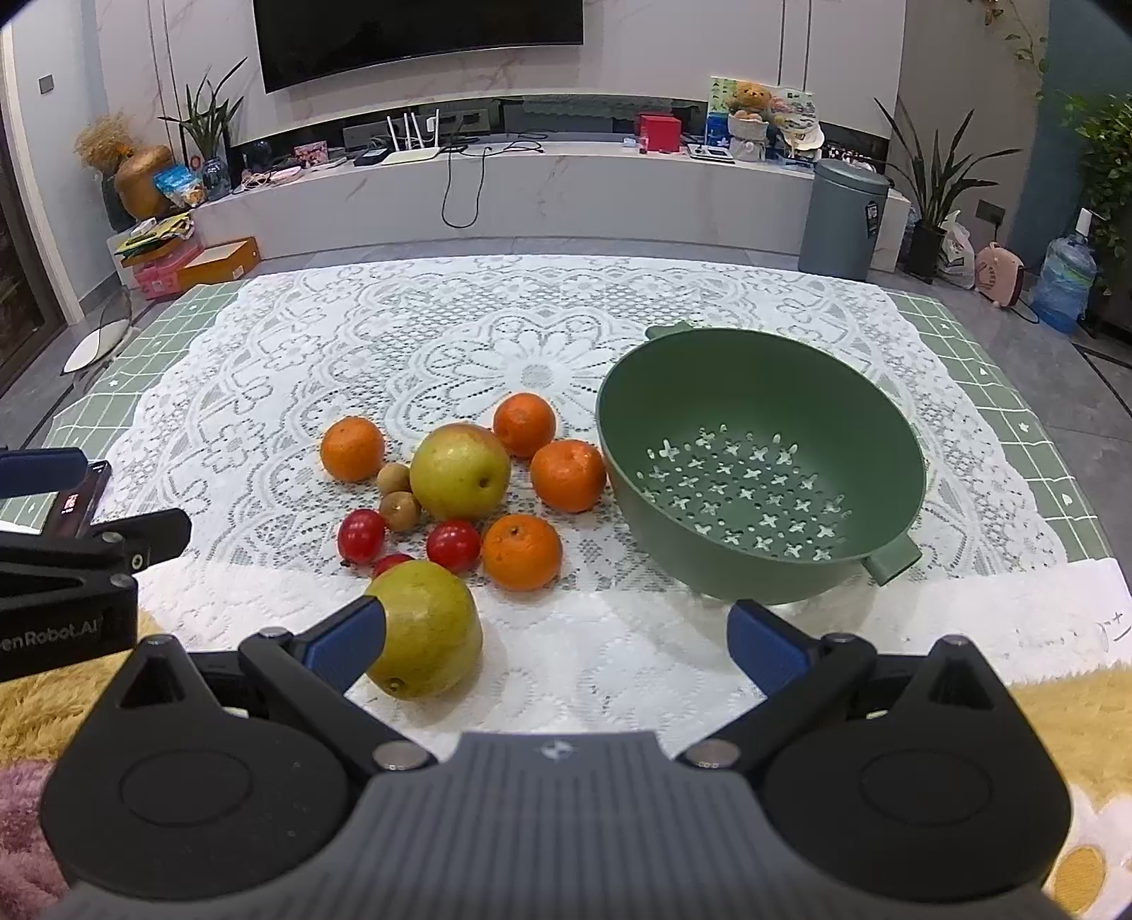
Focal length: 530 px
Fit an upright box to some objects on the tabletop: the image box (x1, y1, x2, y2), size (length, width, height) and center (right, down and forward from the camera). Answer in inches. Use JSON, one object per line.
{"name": "red-green apple", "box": [410, 423, 511, 521], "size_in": [2.3, 1.7, 2.2], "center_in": [-2.4, 0.7, 12.6]}
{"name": "red cherry tomato", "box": [337, 509, 386, 565], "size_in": [1.2, 1.0, 1.0], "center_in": [-4.9, 2.0, 12.1]}
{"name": "green plastic colander", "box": [596, 323, 925, 604], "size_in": [7.7, 7.6, 3.3], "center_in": [4.6, 0.2, 12.1]}

